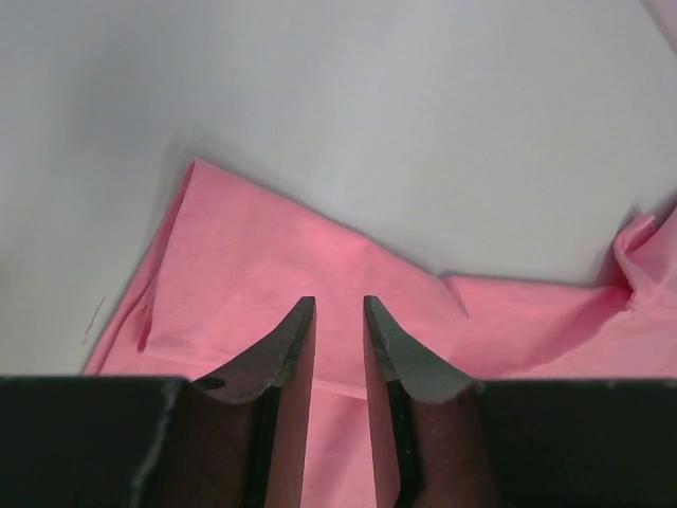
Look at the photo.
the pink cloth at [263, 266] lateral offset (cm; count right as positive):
-4.2
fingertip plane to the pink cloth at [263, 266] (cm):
6.5
